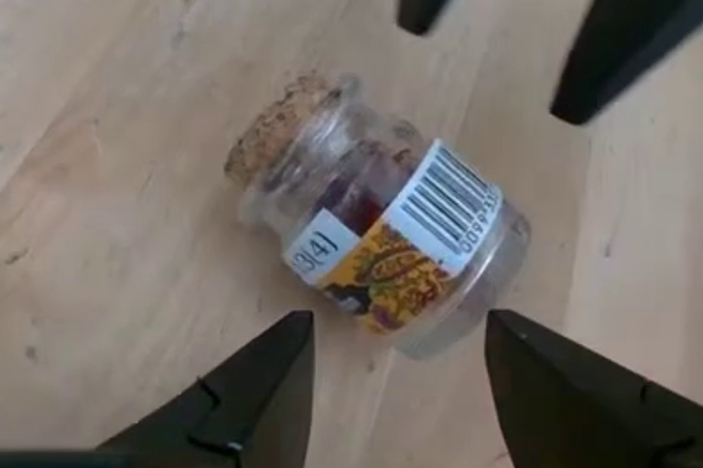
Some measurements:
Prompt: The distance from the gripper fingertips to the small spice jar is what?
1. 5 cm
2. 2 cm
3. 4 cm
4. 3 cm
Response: 2

